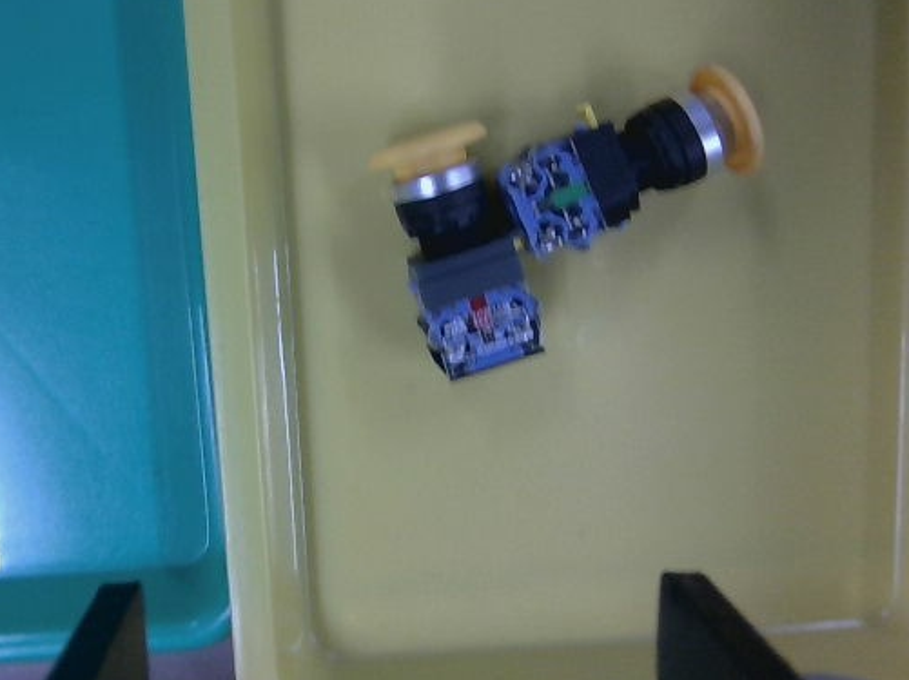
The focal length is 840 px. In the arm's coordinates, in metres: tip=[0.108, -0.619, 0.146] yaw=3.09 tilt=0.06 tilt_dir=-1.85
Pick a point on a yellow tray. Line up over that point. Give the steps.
Yellow tray: at (449, 548)
Where the gripper would land: (363, 437)
Offset right in the picture ≈ 0.030 m
Offset up in the picture ≈ -0.041 m
Picture right, in the arm's axes = (cos(yaw), sin(yaw)) = (cos(3.09), sin(3.09)) = (-0.999, 0.052)
Picture up, in the arm's axes = (-sin(yaw), cos(yaw)) = (-0.052, -0.999)
Move = offset right × picture right + offset up × picture up = 0.030 × (-0.999, 0.052) + (-0.041) × (-0.052, -0.999) = (-0.028, 0.043) m
Goal = tip + move = (0.108, -0.619) + (-0.028, 0.043) = (0.080, -0.576) m
Distance to move = √((-0.028)² + 0.043²) = 0.051 m
Already lined up (within 0.02 m)? 0.051 ≥ 0.02, so no
